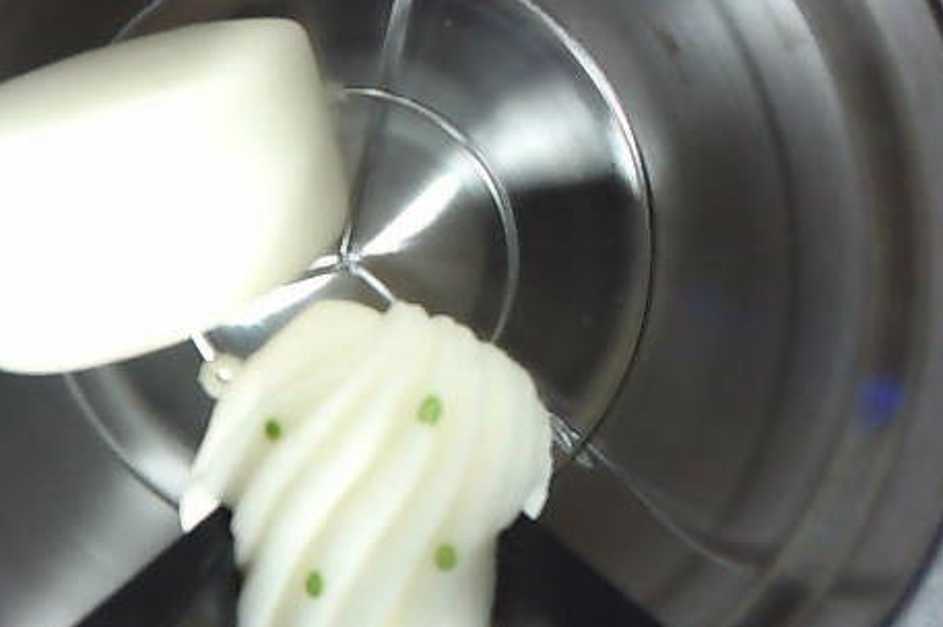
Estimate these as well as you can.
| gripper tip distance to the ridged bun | 0.9 inches. |
